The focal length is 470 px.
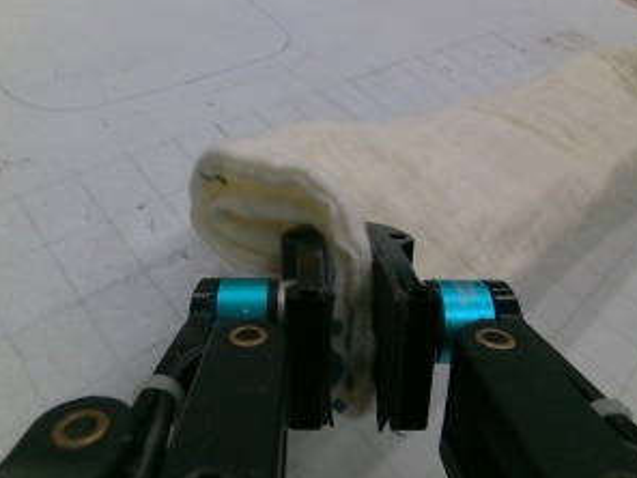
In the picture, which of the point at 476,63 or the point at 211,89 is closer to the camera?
the point at 211,89

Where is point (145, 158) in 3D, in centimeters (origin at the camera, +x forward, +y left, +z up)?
(17.2, 6.5, 3.0)

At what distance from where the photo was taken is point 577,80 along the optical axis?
246 millimetres

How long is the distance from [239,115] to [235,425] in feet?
0.550

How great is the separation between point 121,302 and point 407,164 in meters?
0.113

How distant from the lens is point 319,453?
0.390 ft

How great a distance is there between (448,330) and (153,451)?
0.162 ft

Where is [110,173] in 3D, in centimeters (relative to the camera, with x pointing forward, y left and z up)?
(16.3, 7.4, 2.3)

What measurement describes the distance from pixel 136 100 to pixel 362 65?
120 millimetres

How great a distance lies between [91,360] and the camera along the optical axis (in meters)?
0.120

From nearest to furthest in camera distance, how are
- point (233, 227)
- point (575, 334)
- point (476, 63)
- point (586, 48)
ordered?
point (233, 227)
point (575, 334)
point (476, 63)
point (586, 48)

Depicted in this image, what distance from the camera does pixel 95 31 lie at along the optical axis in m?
0.219

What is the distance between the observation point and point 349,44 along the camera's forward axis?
0.860 ft

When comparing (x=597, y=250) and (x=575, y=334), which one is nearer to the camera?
(x=575, y=334)

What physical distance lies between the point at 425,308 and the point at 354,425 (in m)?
0.063

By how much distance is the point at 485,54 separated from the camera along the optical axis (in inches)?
11.43

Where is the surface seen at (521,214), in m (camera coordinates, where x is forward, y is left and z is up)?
(0.174, -0.074, 0.009)

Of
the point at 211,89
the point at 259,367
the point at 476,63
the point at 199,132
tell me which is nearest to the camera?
the point at 259,367

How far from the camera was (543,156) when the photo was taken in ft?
0.651

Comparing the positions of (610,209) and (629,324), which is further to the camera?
(610,209)

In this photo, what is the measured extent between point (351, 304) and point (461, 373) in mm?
30

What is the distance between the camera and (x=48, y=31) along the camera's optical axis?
0.692ft

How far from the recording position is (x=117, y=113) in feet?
0.606
